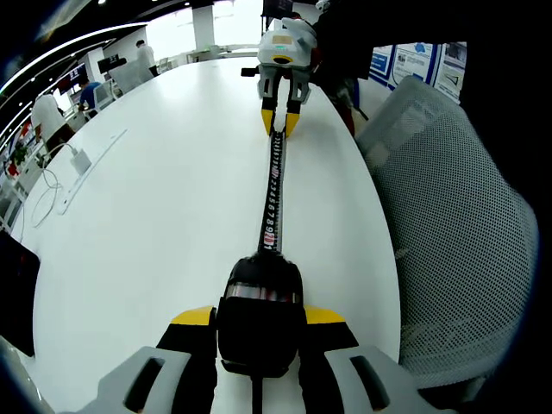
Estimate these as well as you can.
Prompt: Need the farther of the spot at column 306, row 91 and the spot at column 148, row 134 from the camera. Use a full sentence.
Response: Of the spot at column 306, row 91 and the spot at column 148, row 134, the more distant from the viewpoint is the spot at column 148, row 134.

Prompt: For this image, determine the depth of the spot at column 335, row 323. Use a full sentence.
Response: The image puts the spot at column 335, row 323 at a depth of 7.7 cm.

Prompt: Which sits closer to the camera, the spot at column 149, row 329 or the spot at column 394, row 279, in this frame? Use a full sentence.
Response: Out of the spot at column 149, row 329 and the spot at column 394, row 279, closest to the camera is the spot at column 149, row 329.

